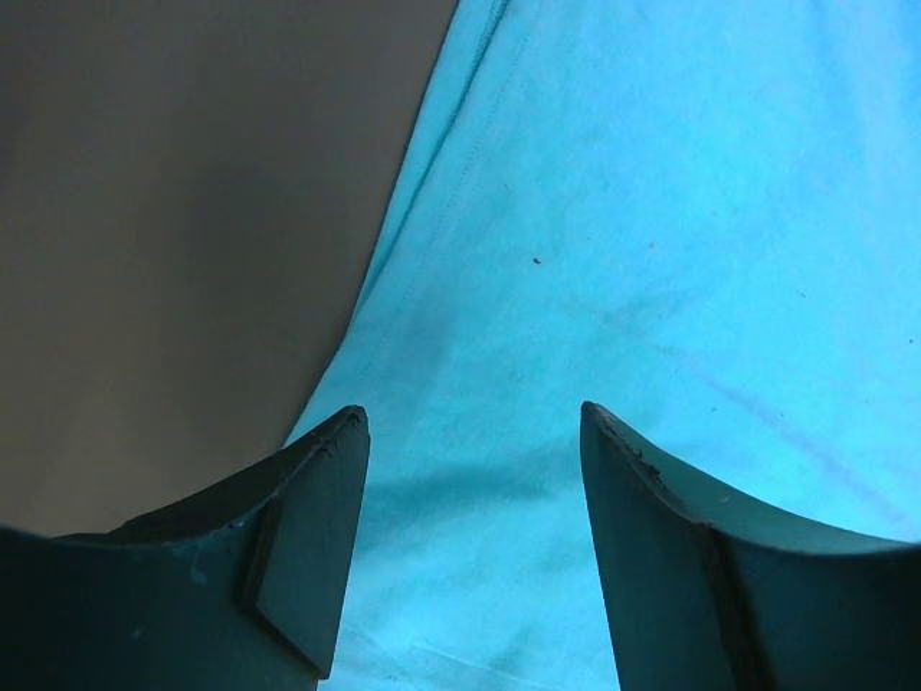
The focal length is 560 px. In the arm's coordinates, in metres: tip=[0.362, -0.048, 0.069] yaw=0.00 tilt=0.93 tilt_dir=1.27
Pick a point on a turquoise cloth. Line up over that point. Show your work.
Turquoise cloth: pixel (654, 216)
Where the gripper would land: (426, 403)
Gap right in the picture ~ 0.093 m
Gap up in the picture ~ 0.070 m
Picture right, in the arm's axes = (cos(yaw), sin(yaw)) = (cos(0.00), sin(0.00)) = (1.000, 0.000)
Picture up, in the arm's axes = (-sin(yaw), cos(yaw)) = (0.000, 1.000)
Move = gap right * picture right + gap up * picture up = 0.093 * (1.000, 0.000) + 0.070 * (0.000, 1.000) = (0.093, 0.070) m
Goal = tip + move = (0.362, -0.048) + (0.093, 0.070) = (0.455, 0.022) m
Distance to move = sqrt(0.093**2 + 0.070**2) = 0.116 m
Lined up before moving (within 0.02 m)? 0.116 >= 0.02, so no
